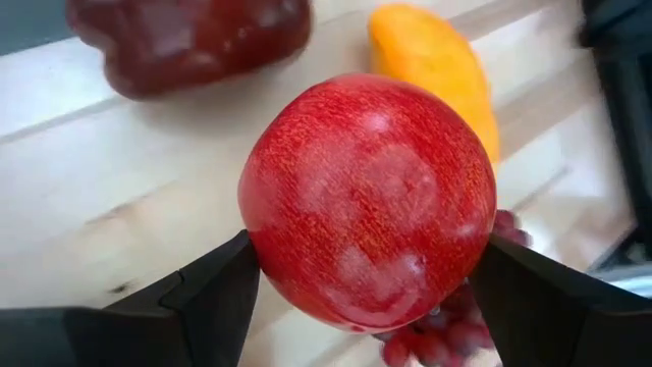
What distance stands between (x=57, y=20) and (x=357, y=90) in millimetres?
134

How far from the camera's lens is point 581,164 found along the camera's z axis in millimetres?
286

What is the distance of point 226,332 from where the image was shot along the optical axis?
0.257 feet

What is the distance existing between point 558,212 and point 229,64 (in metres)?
0.286

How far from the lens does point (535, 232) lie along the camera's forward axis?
262 mm

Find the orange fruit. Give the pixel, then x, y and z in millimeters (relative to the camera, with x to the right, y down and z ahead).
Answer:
(437, 62), at (54, -62, 163)

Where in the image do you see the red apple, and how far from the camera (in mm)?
(369,200), 81 mm

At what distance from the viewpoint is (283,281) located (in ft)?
0.293

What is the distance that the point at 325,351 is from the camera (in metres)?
0.189

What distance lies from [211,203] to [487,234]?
124 mm

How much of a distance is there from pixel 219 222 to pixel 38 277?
0.074m

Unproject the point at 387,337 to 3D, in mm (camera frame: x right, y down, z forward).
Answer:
(32, 82, 178)

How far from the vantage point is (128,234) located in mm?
147

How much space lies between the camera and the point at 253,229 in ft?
0.299

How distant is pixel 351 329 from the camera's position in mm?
92

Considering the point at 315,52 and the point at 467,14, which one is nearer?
the point at 315,52

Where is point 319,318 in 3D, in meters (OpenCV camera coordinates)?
(-0.003, 0.037, 0.092)

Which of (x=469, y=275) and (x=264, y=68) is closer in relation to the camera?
(x=469, y=275)

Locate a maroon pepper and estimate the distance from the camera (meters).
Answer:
[188,38], 0.103 meters

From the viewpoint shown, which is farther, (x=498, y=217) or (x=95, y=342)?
(x=498, y=217)
